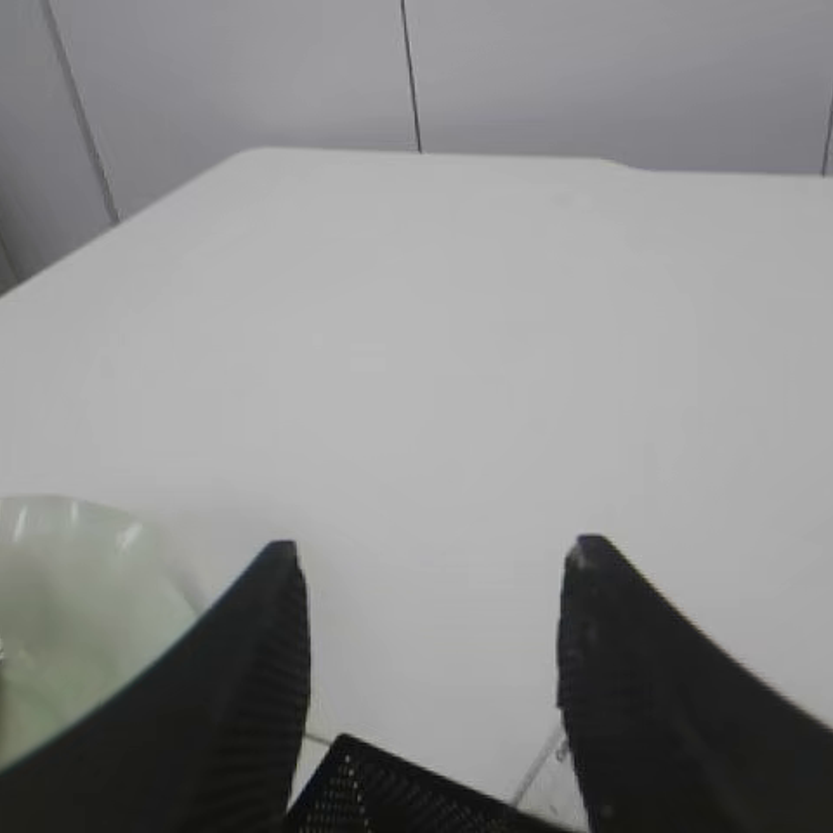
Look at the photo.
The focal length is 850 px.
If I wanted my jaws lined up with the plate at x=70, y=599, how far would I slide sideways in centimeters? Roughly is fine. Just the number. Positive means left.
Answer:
16
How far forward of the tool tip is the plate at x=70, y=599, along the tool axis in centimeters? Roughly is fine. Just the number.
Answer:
22
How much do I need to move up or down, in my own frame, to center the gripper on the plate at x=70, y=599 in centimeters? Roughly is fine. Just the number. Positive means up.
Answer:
-18
